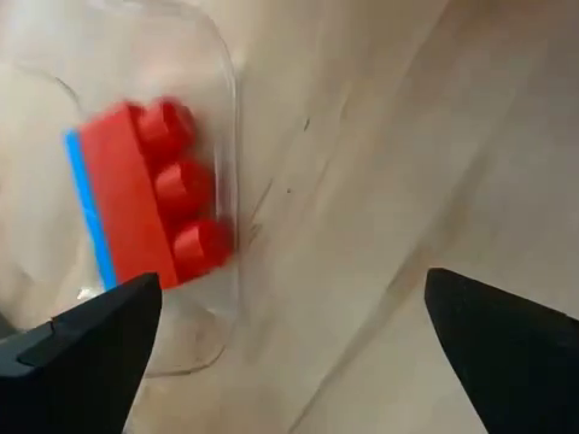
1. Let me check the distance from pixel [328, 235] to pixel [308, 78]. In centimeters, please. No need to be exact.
Somewhere around 8cm.
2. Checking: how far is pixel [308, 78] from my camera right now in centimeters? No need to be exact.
The depth is 20cm.
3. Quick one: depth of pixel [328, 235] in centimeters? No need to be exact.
About 20cm from the camera.
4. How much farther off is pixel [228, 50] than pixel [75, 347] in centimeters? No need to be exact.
Just about 15cm.
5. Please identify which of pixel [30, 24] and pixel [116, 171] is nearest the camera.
pixel [116, 171]
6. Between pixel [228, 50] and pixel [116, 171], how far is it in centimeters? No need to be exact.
About 9cm.
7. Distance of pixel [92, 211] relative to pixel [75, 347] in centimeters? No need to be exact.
Approximately 17cm.
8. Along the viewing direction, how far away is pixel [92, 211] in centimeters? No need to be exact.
It's about 21cm away.
